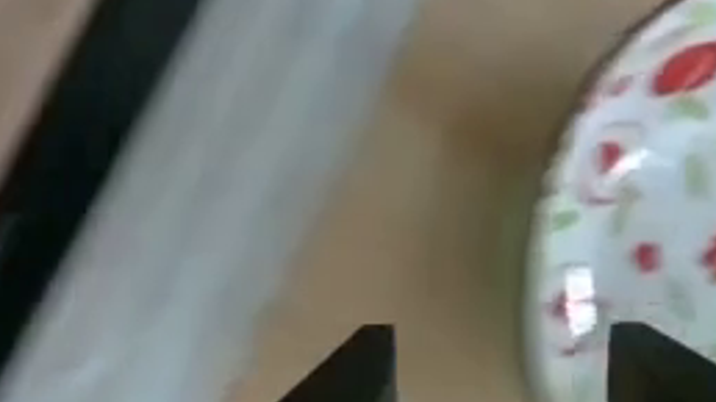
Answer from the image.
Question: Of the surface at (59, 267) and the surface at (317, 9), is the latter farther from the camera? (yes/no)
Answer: yes

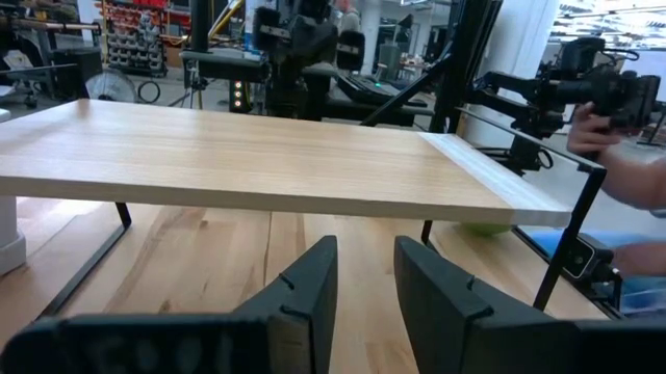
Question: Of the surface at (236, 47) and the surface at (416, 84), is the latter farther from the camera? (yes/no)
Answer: no

